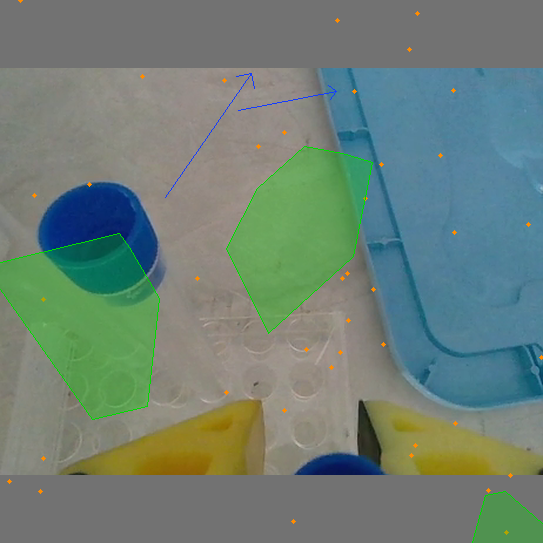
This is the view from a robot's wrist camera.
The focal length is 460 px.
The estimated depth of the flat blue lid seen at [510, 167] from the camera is 0.259 metres.
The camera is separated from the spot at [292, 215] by 0.257 metres.
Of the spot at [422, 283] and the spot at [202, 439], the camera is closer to the spot at [202, 439].
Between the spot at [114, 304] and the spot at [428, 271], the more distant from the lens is the spot at [428, 271].
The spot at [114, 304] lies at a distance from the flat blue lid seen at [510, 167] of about 0.254 metres.
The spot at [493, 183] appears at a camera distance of 0.255 metres.
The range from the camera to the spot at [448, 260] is 0.238 metres.
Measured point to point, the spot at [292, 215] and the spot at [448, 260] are 0.088 metres apart.
